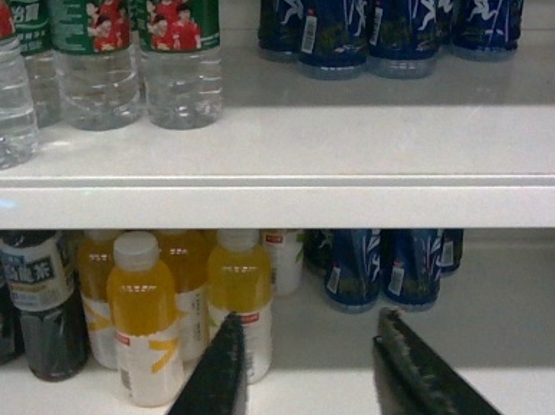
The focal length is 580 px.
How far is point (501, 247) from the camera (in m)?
0.836
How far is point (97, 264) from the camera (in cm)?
57.2
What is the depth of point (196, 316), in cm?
60.2
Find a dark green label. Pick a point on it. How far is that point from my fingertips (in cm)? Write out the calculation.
Where the fingertips would meet: pixel (297, 334), depth ≈ 10.1 cm
Dark green label: pixel (176, 7), depth ≈ 41.2 cm
Ahead = object depth - fingertip depth = 41.2 - 10.1 = 31.1 cm
Right of the fingertips ≈ -6.0 cm
Down from the fingertips ≈ -16.5 cm
Distance = √(ahead² + right² + down²) = √(31.1² + (-6.0)² + (-16.5)²) = 35.7 cm
